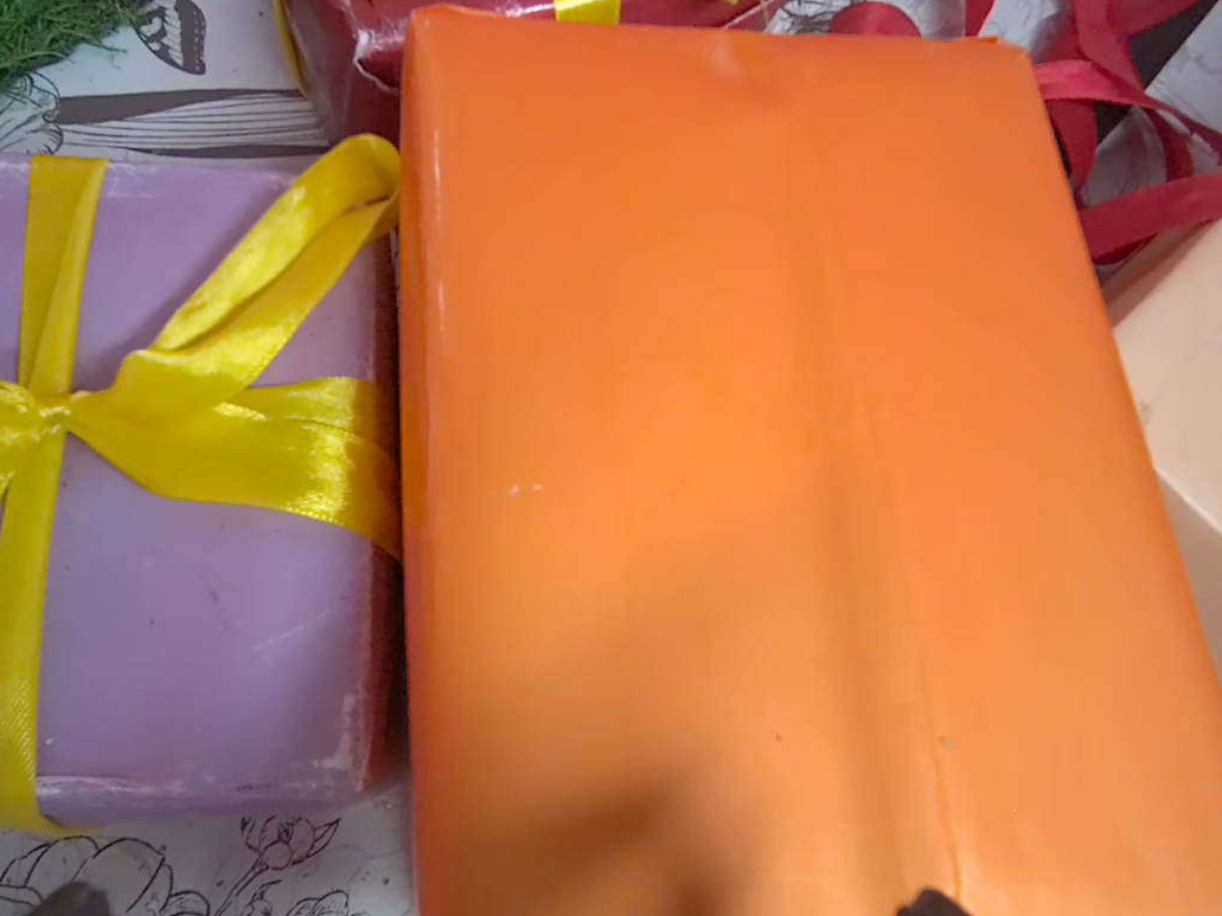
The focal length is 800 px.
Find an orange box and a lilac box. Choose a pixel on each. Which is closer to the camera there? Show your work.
Orange box: at (808, 647), depth ≈ 13.0 cm
Lilac box: at (224, 617), depth ≈ 15.2 cm
Depths: 13.0 < 15.2
Answer: orange box
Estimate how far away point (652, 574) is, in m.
0.131
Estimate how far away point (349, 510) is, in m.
0.159
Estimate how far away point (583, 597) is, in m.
0.129
